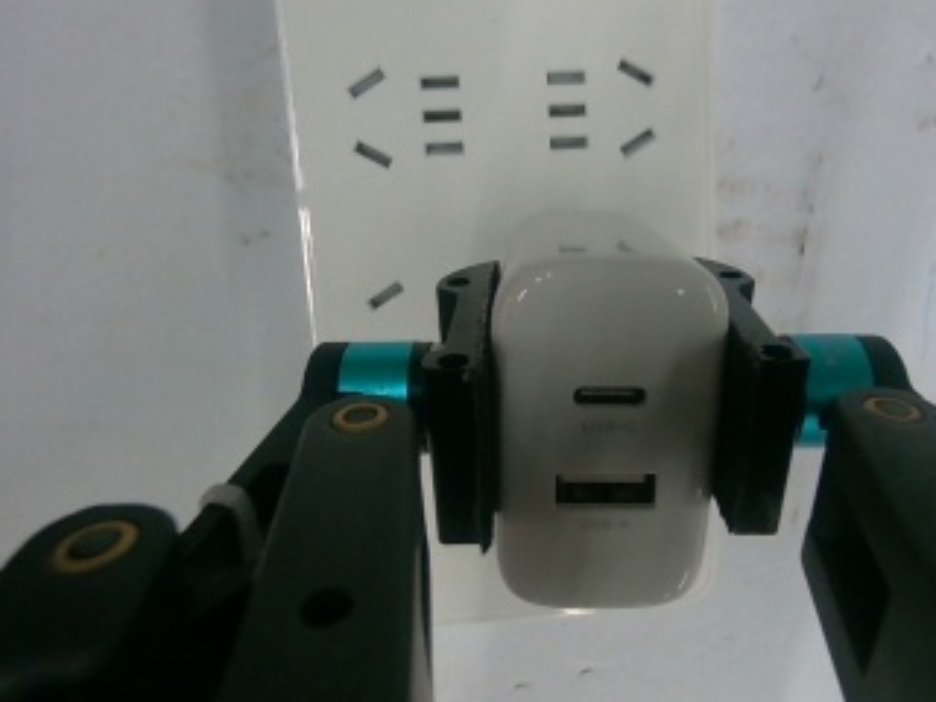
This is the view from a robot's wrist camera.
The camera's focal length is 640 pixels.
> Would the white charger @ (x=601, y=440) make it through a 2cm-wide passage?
No
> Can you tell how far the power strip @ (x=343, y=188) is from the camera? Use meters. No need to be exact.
0.13m
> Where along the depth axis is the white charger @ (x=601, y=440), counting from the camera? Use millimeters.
94mm
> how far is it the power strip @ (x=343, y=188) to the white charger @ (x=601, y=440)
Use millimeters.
73mm
